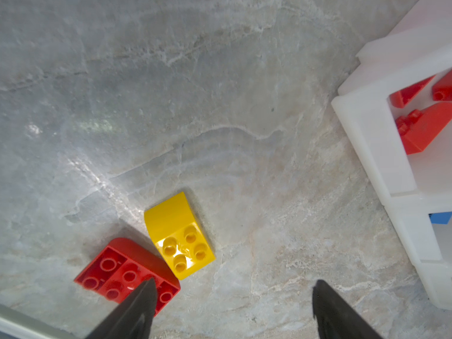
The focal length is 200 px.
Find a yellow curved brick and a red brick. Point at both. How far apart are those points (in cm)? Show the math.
Yellow curved brick: at (178, 234), depth ≈ 14.2 cm
Red brick: at (114, 269), depth ≈ 13.5 cm
Offset in the image plane ≈ 4.7 cm
Depth offset = 14.2 - 13.5 = 0.7 cm
Straight-line distance = sqrt(offset in the image plane^2 + depth offset^2) = sqrt(4.7^2 + 0.7^2) = 4.8 cm
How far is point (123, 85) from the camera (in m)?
0.122
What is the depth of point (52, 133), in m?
0.118
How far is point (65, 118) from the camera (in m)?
0.118
